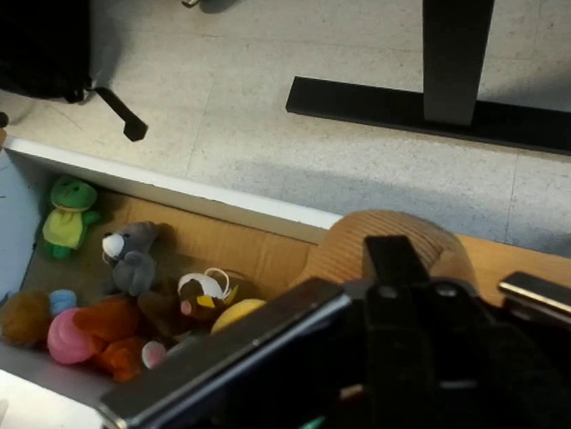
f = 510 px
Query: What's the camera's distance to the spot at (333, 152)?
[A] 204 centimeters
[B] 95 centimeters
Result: B
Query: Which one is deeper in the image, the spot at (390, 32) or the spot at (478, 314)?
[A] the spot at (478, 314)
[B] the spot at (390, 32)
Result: B
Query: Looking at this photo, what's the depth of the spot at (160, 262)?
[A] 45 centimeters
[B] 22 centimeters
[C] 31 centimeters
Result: A
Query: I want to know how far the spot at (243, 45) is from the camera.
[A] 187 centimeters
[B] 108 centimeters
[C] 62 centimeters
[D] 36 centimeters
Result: B
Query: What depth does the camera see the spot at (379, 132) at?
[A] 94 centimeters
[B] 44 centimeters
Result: A
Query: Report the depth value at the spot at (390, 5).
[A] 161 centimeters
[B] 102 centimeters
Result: B
